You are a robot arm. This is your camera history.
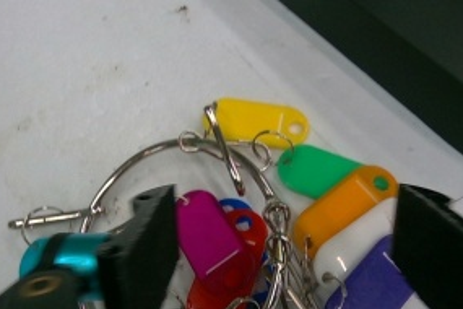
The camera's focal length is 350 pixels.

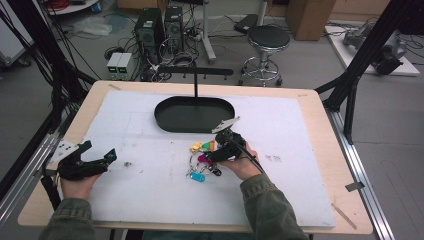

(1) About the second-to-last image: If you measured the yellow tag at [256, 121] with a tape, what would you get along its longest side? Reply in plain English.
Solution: Tip to tip, the yellow tag at [256, 121] measures about 4.2 cm.
